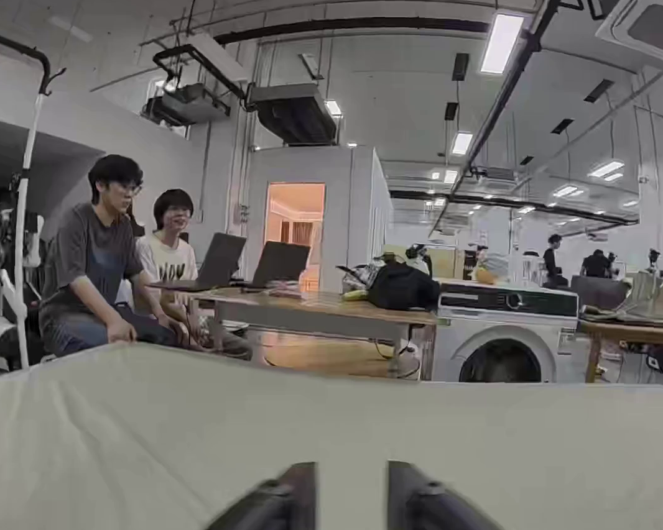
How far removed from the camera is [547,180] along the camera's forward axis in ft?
24.963

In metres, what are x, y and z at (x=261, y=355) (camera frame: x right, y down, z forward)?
(-0.368, 0.464, 1.780)

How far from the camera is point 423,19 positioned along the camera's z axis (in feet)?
10.674

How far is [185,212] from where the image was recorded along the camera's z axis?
1782mm

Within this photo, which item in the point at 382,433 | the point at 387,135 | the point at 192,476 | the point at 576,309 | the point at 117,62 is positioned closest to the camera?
the point at 192,476

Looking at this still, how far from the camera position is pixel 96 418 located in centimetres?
51.6

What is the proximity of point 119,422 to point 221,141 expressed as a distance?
6.259m

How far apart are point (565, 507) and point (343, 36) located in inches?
274.18

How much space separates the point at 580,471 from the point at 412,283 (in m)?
0.880

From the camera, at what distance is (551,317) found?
1.188 metres

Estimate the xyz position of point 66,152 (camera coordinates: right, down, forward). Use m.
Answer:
(-3.624, -1.660, 3.886)

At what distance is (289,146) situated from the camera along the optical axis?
6.479m

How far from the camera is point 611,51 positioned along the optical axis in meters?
4.247

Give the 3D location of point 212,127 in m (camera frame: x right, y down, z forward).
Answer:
(-2.167, -2.552, 6.019)

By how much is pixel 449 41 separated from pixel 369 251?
4238mm

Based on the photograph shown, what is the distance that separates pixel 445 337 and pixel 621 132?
288.68 inches

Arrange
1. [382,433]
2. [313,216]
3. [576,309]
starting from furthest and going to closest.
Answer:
1. [313,216]
2. [576,309]
3. [382,433]

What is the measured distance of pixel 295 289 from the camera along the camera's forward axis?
1.434m

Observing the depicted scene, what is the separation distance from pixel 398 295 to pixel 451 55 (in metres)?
6.650

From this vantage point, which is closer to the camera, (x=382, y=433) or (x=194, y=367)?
(x=382, y=433)

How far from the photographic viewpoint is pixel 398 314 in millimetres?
1162

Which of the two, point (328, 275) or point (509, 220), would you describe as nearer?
point (328, 275)

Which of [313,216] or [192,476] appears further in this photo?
[313,216]
